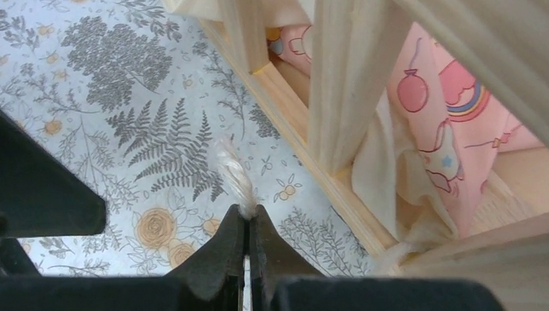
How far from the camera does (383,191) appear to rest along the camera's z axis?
19.0cm

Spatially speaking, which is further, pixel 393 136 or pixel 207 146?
pixel 207 146

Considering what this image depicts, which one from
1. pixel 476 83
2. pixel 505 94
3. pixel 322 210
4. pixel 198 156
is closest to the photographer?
pixel 505 94

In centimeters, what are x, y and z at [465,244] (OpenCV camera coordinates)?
(6.7, 3.1, 13.3)

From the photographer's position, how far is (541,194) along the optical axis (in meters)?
0.236

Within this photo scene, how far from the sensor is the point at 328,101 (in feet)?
0.500

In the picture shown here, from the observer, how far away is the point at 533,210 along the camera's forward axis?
23.4cm

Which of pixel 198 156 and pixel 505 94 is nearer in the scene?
pixel 505 94

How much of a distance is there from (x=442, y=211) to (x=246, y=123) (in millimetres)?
232

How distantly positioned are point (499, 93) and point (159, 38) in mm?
413

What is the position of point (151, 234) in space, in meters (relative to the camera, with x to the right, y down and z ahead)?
(-0.119, 0.076, 0.346)

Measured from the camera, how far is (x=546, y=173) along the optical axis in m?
0.240

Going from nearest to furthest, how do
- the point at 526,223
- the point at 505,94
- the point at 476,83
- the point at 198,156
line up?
the point at 505,94, the point at 526,223, the point at 476,83, the point at 198,156

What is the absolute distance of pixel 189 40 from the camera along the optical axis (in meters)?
0.419

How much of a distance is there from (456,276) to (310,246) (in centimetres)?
20.3

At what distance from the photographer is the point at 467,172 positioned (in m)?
0.185

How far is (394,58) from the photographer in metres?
0.122

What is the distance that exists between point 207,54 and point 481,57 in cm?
37.1

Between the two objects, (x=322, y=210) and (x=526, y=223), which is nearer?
(x=526, y=223)

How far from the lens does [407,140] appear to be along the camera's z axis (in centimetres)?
17.9

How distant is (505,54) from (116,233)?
0.358 meters

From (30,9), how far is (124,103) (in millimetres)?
209

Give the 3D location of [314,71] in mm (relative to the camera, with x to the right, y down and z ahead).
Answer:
(15, -33, 145)
